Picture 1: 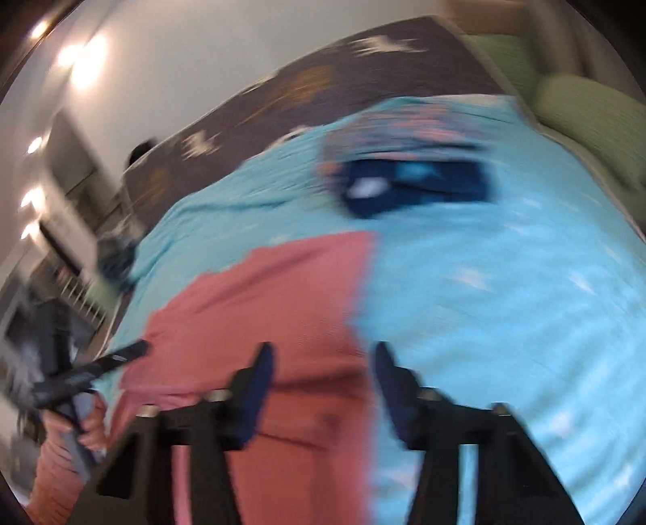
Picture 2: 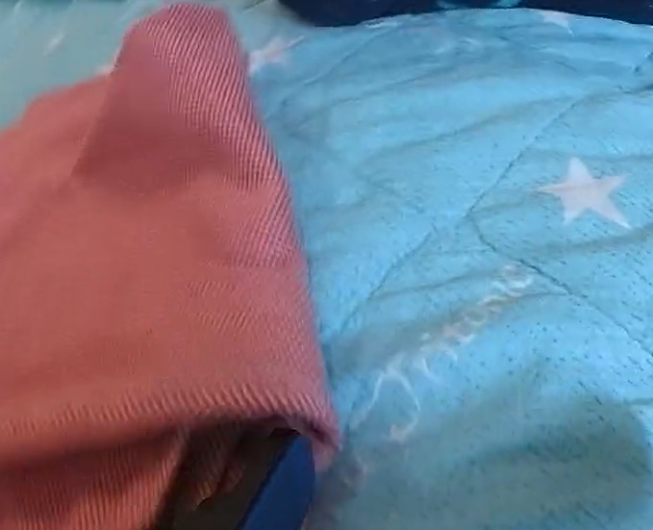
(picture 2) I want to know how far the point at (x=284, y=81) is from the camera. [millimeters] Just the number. 239
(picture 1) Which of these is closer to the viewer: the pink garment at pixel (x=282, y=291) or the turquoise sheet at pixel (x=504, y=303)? turquoise sheet
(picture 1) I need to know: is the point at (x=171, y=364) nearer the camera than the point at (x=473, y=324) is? no
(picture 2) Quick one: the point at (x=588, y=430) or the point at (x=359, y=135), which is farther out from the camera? point at (x=359, y=135)
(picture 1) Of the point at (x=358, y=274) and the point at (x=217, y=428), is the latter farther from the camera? no
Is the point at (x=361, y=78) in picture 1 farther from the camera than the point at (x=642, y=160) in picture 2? yes
